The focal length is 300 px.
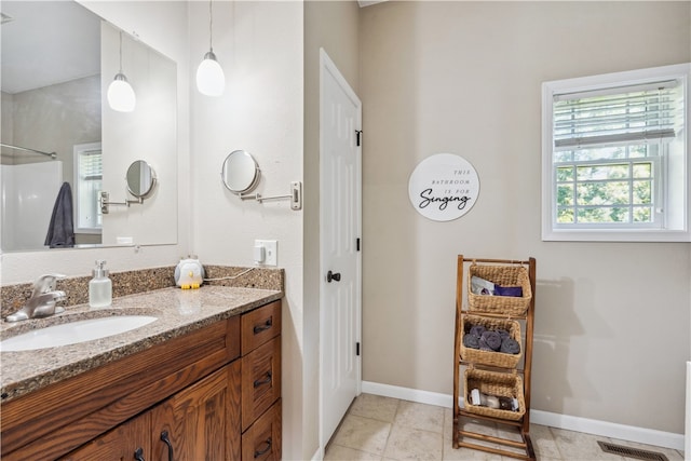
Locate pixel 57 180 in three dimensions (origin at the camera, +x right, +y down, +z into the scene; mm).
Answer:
(-1069, -185, 1115)

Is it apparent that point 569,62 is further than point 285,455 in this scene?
Yes

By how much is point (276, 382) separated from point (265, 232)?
0.70 m

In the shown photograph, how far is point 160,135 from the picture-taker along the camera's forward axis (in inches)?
59.1

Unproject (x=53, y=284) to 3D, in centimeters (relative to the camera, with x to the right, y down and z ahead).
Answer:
(-99, 18, 102)

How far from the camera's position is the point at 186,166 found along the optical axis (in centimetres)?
161

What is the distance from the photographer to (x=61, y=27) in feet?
3.76

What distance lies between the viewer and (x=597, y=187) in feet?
6.00

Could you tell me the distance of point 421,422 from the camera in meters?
1.90

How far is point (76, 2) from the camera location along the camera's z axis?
3.88 feet

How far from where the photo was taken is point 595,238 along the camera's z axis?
175 cm

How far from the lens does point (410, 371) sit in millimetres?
2145

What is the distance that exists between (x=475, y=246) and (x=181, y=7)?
220 centimetres

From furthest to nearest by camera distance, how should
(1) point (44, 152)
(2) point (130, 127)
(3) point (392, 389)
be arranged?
(3) point (392, 389) → (2) point (130, 127) → (1) point (44, 152)

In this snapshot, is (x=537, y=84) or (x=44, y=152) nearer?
(x=44, y=152)

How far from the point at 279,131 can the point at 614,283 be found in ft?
6.78

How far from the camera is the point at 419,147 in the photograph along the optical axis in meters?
2.10

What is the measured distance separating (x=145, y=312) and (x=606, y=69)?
2.66 m

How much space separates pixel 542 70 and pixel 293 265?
1910mm

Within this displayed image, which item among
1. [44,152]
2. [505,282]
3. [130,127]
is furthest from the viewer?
[505,282]

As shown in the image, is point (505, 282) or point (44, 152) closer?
point (44, 152)

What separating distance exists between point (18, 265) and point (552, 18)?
2867 mm

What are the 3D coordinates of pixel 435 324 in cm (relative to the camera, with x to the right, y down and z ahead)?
(62, 65, 208)
